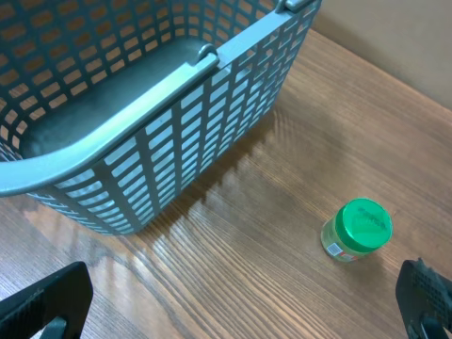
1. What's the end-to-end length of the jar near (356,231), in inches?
3.8 in
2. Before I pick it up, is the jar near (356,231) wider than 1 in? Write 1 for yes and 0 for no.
1
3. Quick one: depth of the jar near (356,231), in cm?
37.4 cm
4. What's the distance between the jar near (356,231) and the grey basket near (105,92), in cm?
44.1 cm
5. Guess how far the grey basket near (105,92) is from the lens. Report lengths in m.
0.506 m
